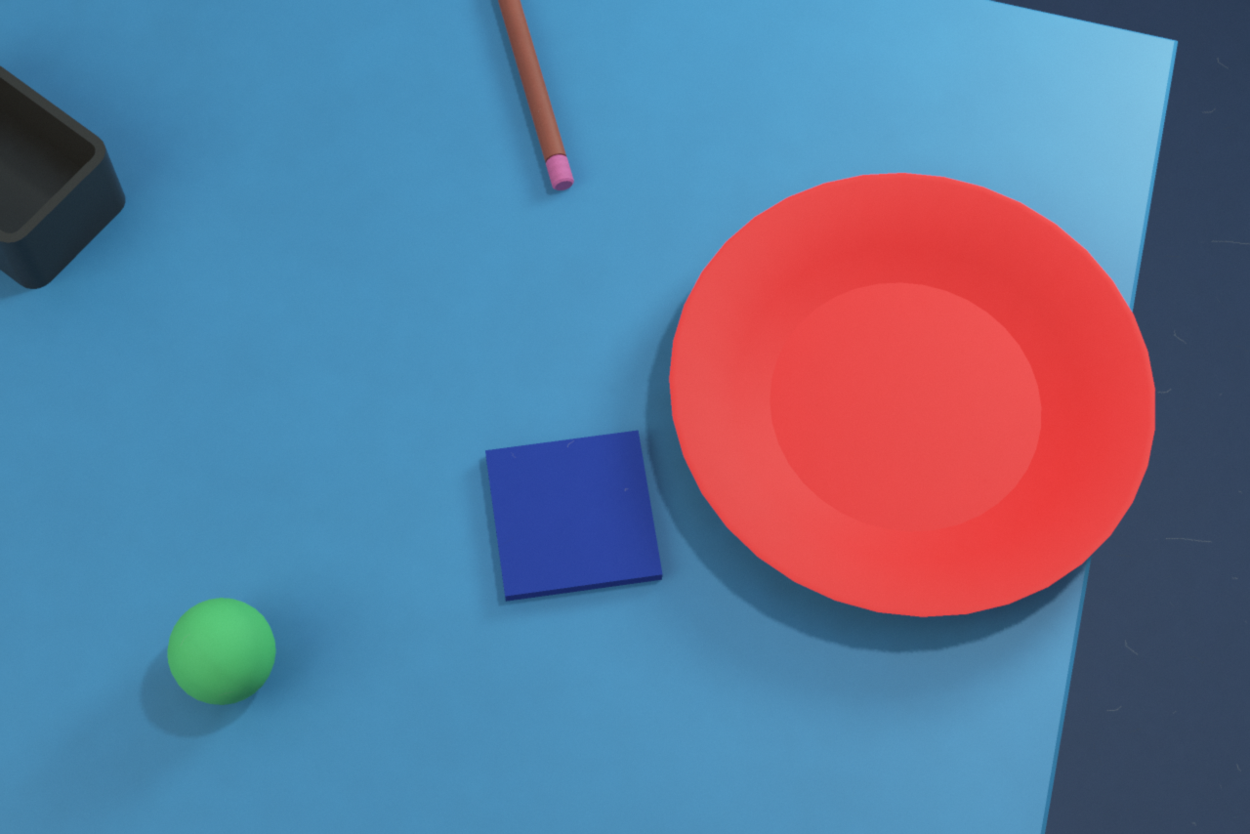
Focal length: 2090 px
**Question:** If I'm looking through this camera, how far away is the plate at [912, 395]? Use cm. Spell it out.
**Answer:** ninety-one centimetres

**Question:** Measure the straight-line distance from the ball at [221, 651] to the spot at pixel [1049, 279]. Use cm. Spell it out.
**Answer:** thirty-nine centimetres

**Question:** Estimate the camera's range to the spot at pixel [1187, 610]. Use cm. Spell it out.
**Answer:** one hundred sixty-three centimetres

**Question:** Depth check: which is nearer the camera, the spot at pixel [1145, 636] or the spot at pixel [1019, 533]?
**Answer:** the spot at pixel [1019, 533]

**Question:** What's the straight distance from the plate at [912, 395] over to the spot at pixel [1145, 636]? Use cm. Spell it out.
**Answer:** seventy-nine centimetres

